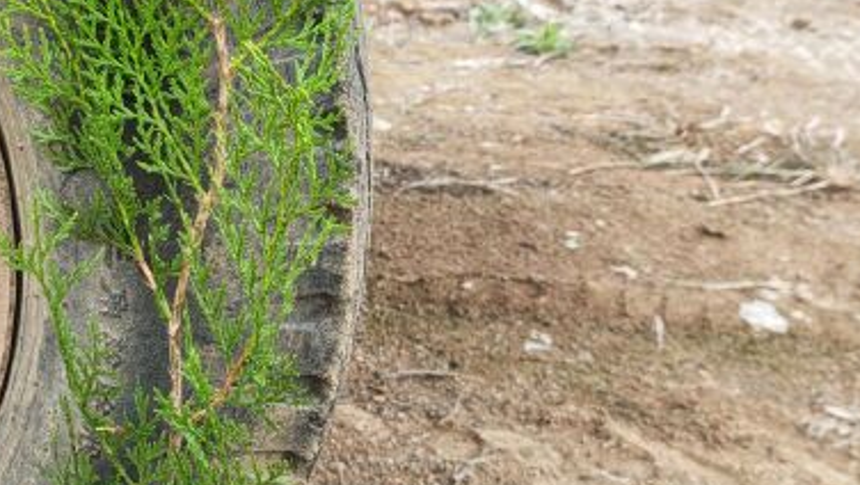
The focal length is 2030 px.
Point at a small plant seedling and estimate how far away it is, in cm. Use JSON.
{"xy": [520, 28], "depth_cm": 299.5}
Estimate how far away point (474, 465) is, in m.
1.624
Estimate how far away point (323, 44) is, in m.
1.047
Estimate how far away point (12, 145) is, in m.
1.103
